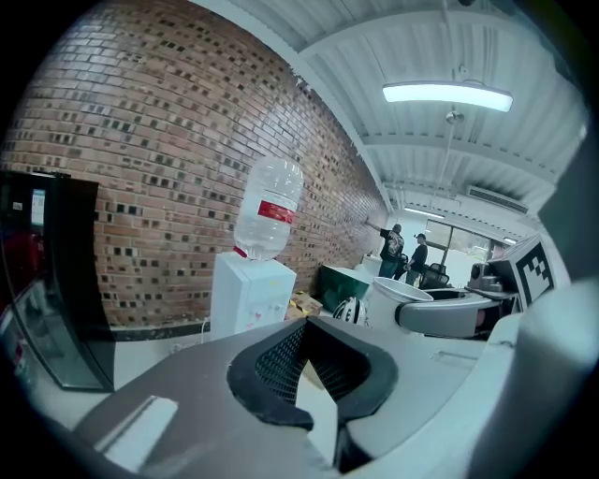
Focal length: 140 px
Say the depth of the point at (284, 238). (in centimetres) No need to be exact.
Approx. 61 centimetres

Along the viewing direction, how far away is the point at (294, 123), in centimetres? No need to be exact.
Approx. 100 centimetres

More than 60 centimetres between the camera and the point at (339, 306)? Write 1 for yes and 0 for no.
1

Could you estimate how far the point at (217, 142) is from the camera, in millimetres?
Approx. 680 millimetres

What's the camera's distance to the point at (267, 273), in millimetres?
Approx. 544 millimetres

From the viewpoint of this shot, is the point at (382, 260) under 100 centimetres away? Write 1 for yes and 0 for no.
0

